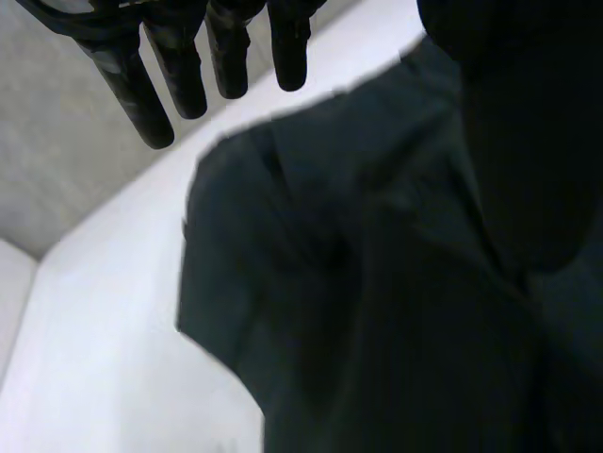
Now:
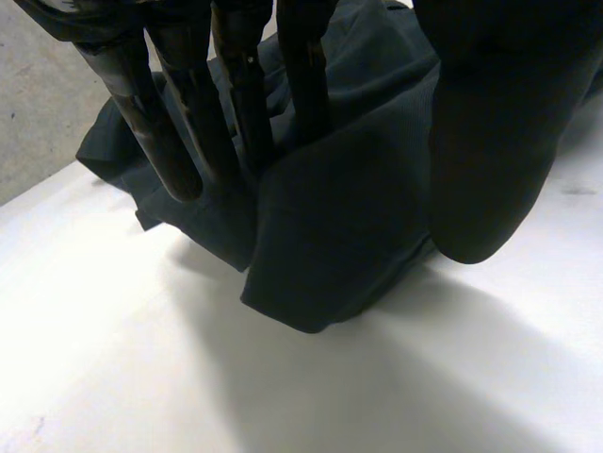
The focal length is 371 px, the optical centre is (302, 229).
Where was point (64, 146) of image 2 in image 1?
[193, 124]
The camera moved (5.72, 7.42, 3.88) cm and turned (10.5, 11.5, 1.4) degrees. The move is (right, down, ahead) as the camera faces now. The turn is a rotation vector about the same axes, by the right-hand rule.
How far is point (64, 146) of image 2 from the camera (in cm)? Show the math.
Same point in image 1: (193, 124)
Lens distortion: small
Without the rotation = (193, 124) rotated by (-10.5, -11.5, -1.4) degrees = (109, 193)
Parallax in y = 193 - 146 = 47 px
Pixels from centre = 193 - 229 = -36 px
Depth = (focal length * move down - pixels from centre * move ahead) / parallax = (371 * 7.42 - (-36) * 3.88) / 47 = (2752.82 - (-139.68)) / 47 = 2892.5 / 47 = 61.5 cm
